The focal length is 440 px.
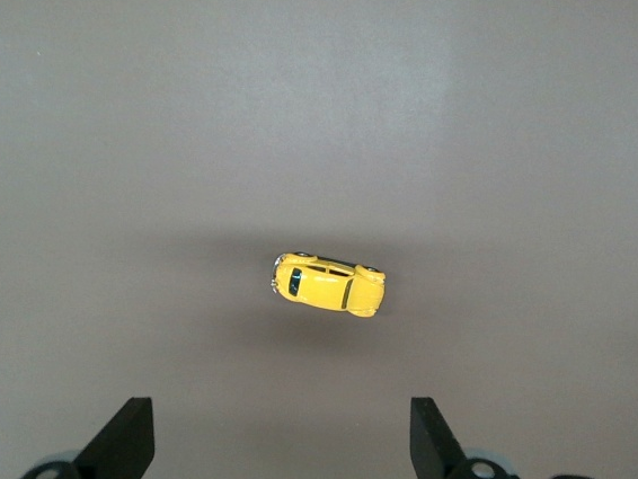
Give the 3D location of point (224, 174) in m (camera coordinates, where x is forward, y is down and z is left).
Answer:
(0.420, -0.063, 0.091)

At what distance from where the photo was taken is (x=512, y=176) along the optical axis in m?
0.42

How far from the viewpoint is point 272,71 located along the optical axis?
1.321 ft

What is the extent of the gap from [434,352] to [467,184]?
6.78 inches

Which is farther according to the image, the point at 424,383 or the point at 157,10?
the point at 424,383

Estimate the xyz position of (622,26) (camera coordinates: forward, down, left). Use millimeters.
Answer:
(392, -190, -271)

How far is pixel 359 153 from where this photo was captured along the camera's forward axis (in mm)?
415

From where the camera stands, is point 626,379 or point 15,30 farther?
point 626,379

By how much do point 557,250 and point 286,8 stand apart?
13.54 inches

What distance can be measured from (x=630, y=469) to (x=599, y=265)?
0.754 ft

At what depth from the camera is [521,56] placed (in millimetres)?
398

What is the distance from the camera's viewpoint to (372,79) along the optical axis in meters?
0.40

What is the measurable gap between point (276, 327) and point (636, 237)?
0.36 meters

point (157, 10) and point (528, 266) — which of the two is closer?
point (157, 10)

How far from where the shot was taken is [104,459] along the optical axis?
0.373 ft

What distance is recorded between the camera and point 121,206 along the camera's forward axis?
426 millimetres

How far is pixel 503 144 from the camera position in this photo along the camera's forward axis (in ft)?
1.35

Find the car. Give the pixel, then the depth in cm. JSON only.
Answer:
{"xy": [329, 283], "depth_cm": 40.1}
